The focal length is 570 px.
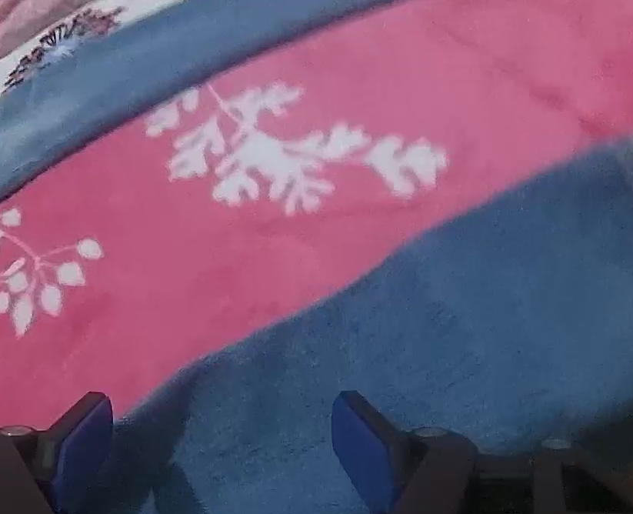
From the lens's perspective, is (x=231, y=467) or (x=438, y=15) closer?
(x=231, y=467)

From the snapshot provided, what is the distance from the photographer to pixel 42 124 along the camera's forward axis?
0.362 metres

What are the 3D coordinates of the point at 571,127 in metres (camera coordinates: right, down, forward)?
(0.103, -0.051, 0.209)

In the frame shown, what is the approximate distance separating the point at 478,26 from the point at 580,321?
6.72 inches

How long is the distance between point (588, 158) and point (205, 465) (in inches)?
6.30

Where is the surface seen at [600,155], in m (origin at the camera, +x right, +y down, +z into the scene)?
(0.100, -0.035, 0.181)

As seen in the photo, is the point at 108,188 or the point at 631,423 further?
the point at 108,188

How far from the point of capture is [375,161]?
9.04 inches

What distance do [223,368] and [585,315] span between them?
115 millimetres

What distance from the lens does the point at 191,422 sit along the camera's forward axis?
168 mm

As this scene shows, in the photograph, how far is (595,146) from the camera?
0.200 metres

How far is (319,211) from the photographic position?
0.728 ft

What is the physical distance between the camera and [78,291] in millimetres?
237

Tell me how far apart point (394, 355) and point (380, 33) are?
0.190 m

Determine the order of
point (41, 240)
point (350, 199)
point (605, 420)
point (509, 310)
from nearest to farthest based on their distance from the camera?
point (605, 420) < point (509, 310) < point (350, 199) < point (41, 240)

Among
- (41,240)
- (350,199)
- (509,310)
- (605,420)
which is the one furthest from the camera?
(41,240)

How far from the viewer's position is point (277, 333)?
0.604 ft

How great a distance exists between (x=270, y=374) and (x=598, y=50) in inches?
8.02

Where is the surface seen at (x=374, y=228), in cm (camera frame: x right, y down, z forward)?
(2.1, -1.0, 20.9)

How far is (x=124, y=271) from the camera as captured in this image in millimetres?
235

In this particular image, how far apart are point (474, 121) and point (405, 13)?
0.103m

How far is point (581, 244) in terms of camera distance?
0.174 metres

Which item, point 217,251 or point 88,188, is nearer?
point 217,251
